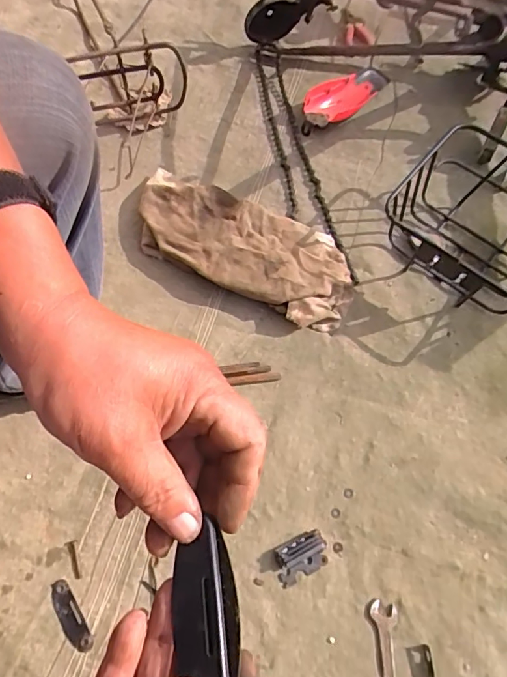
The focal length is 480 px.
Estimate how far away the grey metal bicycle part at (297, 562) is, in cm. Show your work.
Edge pixels: (277, 572), (327, 545)
Real span ≈ 7.2 cm
Span in the image = √((327 - 277)² + (572 - 545)²) = 57 px
Depth = focal length × real span / span in the image = 480 × 7.2 / 57 = 60.6 cm
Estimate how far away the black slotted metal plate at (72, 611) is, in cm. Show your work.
Edge pixels: (55, 581), (85, 653)
Real span ≈ 9.6 cm
Span in the image = √((85 - 55)² + (653 - 581)²) = 78 px
Depth = focal length × real span / span in the image = 480 × 9.6 / 78 = 59.1 cm
